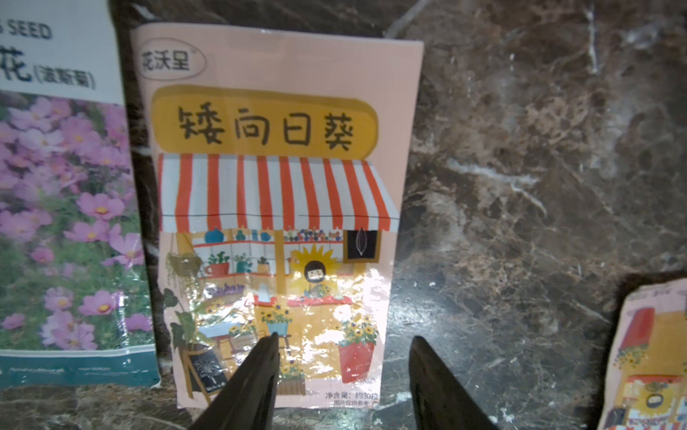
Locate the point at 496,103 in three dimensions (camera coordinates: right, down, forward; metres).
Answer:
(0.070, -0.047, 0.107)

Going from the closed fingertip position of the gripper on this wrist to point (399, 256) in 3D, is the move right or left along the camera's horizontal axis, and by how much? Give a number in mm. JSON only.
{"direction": "right", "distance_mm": 30}

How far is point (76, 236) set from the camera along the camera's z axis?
0.328 feet

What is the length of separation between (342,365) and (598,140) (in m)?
0.166

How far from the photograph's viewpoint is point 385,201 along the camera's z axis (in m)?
0.113

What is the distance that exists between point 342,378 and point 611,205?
0.166 m

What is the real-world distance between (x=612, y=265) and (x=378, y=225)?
0.134 m

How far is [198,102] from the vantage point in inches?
3.81

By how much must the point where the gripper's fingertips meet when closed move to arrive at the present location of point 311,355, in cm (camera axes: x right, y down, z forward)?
(-1.6, 2.0, 3.5)

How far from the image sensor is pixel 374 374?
0.449ft

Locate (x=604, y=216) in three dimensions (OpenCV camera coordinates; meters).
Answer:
(0.137, 0.001, 0.124)

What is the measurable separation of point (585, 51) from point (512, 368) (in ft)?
0.518

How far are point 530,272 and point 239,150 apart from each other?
6.18 inches

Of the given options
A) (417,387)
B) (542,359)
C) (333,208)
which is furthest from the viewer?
(542,359)

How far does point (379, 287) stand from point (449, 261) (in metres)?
0.038

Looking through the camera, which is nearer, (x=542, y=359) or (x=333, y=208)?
(x=333, y=208)

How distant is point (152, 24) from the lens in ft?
0.299

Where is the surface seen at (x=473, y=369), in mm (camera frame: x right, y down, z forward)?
(79, 85, 142)

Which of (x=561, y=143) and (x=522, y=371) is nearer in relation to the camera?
(x=561, y=143)

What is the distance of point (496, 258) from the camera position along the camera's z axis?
126 mm

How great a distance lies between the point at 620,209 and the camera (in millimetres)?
124

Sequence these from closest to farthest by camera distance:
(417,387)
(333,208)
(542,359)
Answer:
(417,387) < (333,208) < (542,359)

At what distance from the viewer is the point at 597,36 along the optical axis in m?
0.104

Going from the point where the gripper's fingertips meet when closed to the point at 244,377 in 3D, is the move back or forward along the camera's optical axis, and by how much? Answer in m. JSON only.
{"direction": "back", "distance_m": 0.023}

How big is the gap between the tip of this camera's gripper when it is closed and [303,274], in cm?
3.6

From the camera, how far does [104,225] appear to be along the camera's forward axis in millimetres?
100

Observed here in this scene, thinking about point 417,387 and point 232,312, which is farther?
point 232,312
